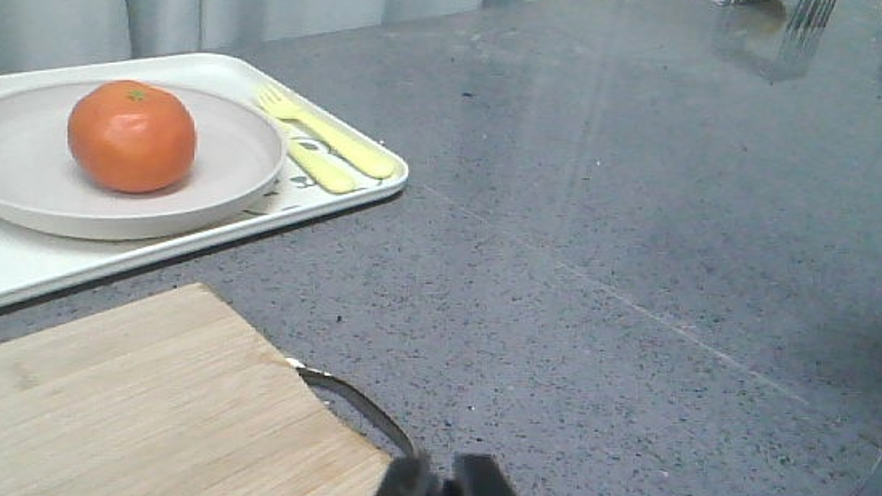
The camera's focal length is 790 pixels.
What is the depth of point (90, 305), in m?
0.40
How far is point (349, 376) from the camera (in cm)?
38.8
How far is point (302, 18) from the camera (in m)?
0.83
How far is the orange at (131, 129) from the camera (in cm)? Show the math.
Actual span ~ 6.6 cm
Edge pixels: (131, 81), (131, 191)
Span in the image = 191 - 81 = 110 px
Depth = focal length * actual span / span in the image = 790 * 6.6 / 110 = 47.4 cm
